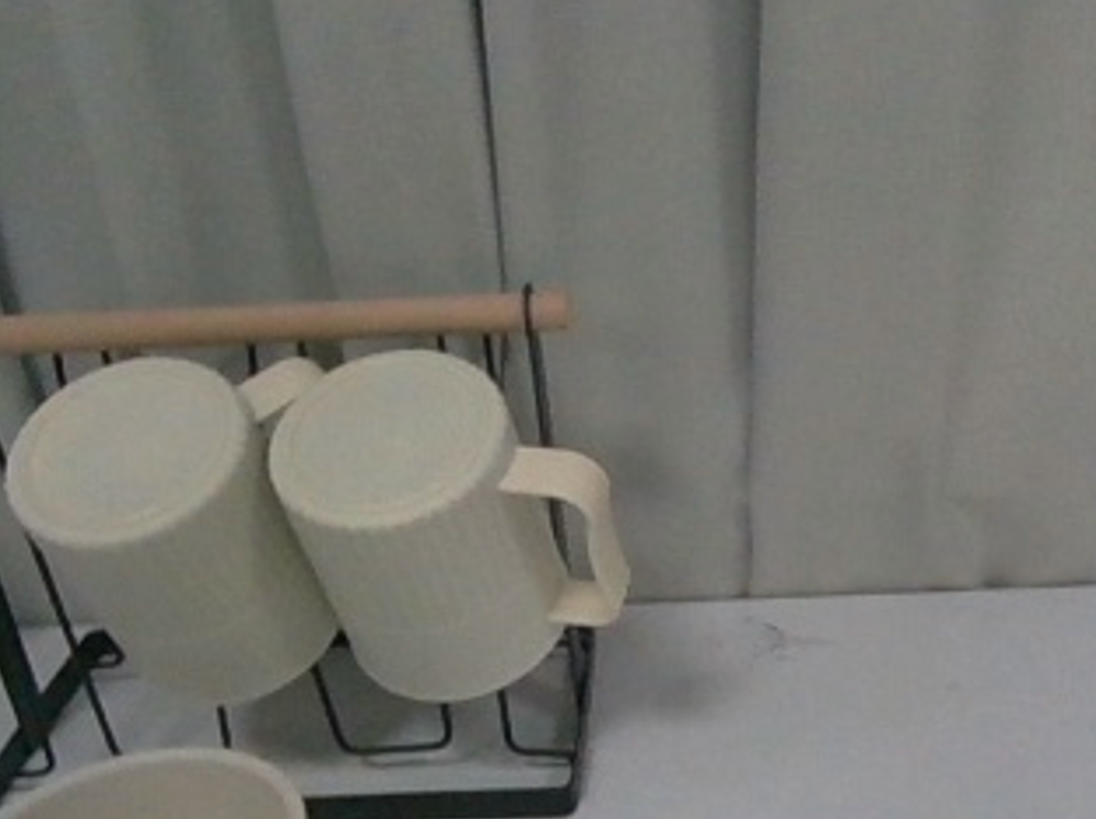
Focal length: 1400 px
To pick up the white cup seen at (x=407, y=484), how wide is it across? Around 88 mm across.
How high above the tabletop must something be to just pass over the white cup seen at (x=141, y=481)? Its top is 173 mm up.
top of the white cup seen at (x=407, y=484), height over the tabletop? Its top is 171 mm up.
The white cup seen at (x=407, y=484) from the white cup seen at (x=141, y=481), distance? Just about 81 mm.
